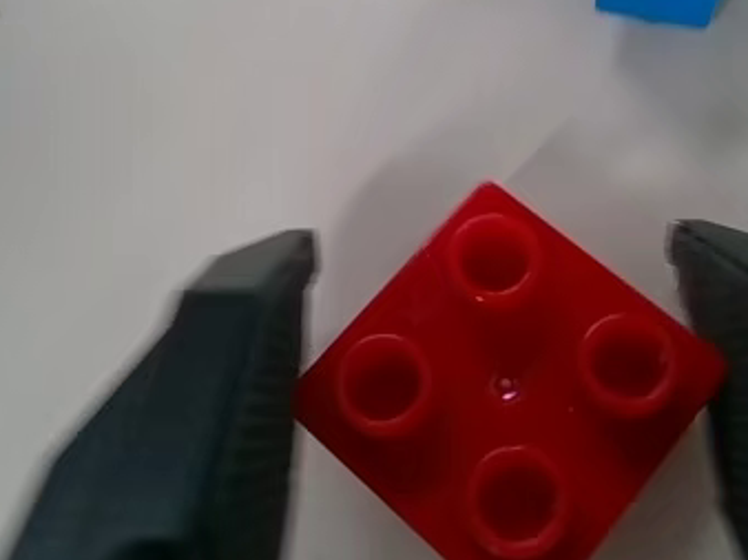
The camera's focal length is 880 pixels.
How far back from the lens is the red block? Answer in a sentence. I'd estimate 82 mm.
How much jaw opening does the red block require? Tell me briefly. Roughly 31 mm.
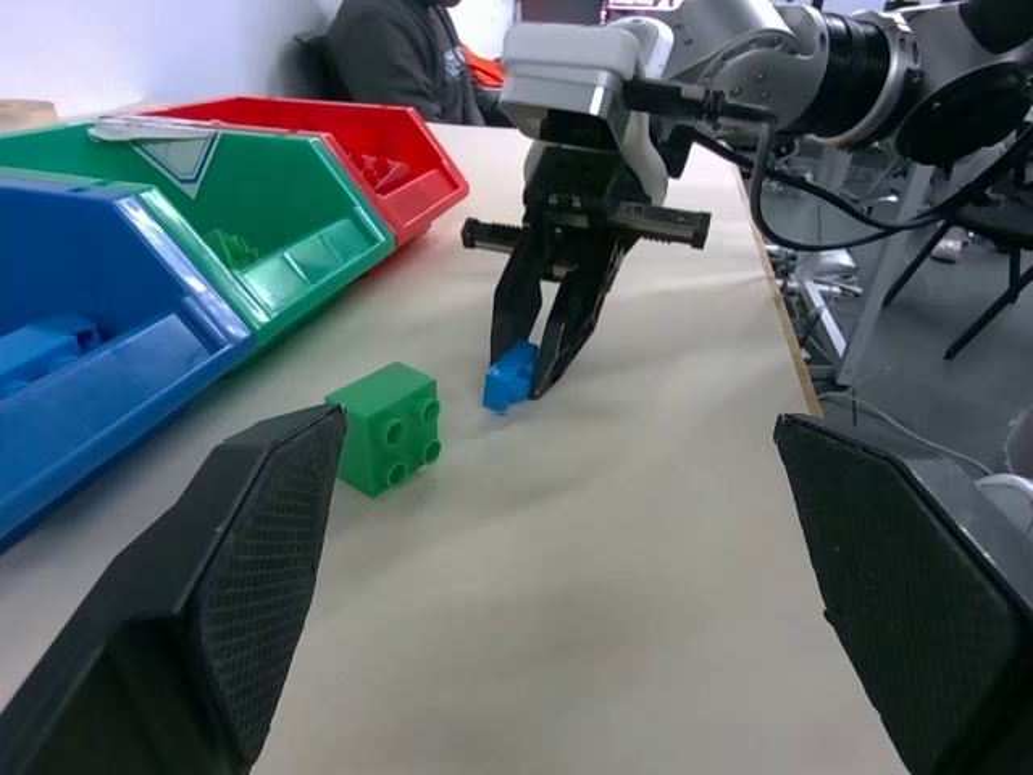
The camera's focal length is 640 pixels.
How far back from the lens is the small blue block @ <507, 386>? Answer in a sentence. I'd estimate 240 mm.
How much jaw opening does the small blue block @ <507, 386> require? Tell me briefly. Roughly 17 mm.
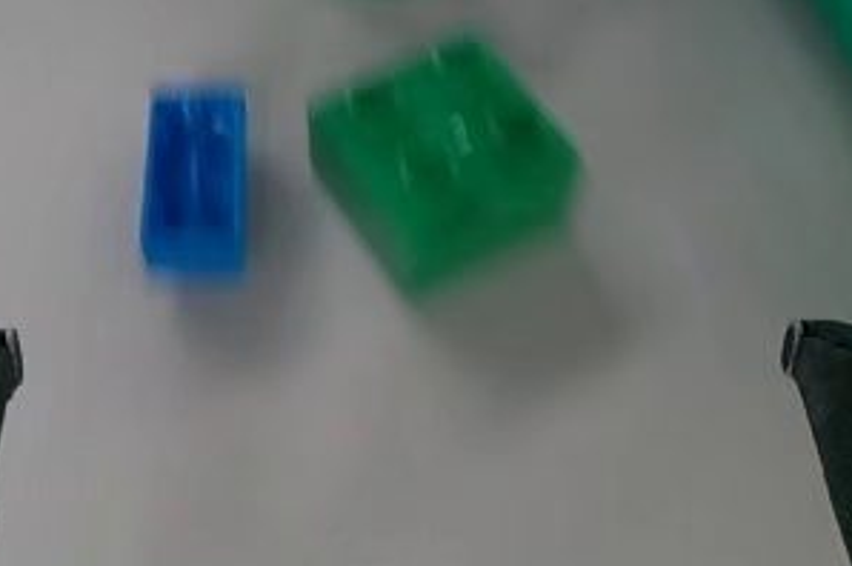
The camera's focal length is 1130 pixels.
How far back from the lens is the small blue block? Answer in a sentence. I'd estimate 185 mm.
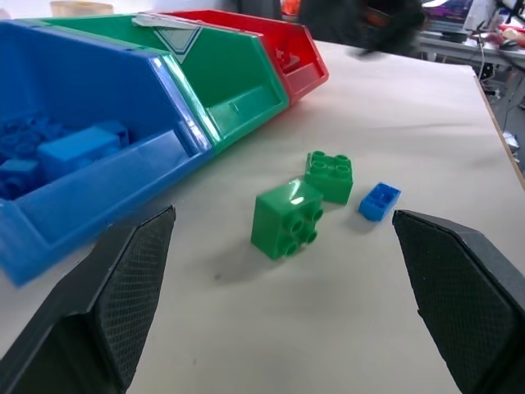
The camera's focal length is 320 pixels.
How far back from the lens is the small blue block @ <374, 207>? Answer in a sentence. I'd estimate 201 mm.
